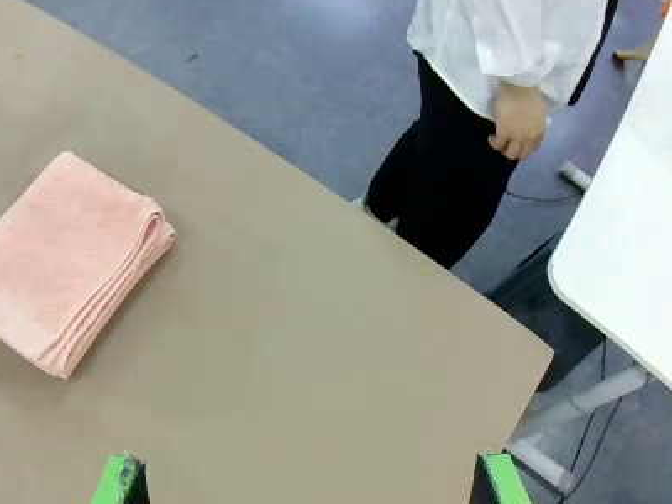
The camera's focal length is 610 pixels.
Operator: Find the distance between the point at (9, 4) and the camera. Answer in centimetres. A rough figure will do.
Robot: The range from the camera to the point at (9, 4) is 94 centimetres.
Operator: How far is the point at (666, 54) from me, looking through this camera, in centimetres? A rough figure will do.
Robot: The range from the camera to the point at (666, 54) is 117 centimetres.
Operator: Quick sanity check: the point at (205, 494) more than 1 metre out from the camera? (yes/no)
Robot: no
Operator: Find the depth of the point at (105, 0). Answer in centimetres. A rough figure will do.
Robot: From where the picture was taken, the point at (105, 0) is about 216 centimetres away.
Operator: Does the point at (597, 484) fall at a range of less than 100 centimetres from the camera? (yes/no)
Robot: no
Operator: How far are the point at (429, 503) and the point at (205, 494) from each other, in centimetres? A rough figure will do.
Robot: The distance of the point at (429, 503) from the point at (205, 494) is about 27 centimetres.
